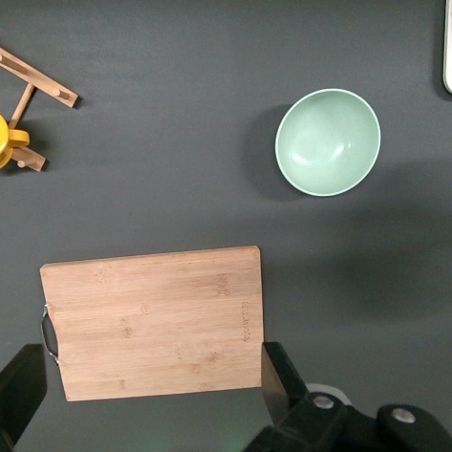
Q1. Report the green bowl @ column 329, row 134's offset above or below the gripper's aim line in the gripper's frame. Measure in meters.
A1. You'd move 0.159 meters up.

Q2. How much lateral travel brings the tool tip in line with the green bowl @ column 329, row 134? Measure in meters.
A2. Probably 0.218 meters right.

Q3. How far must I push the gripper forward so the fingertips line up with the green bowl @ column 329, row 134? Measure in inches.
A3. Still 14.2 inches.

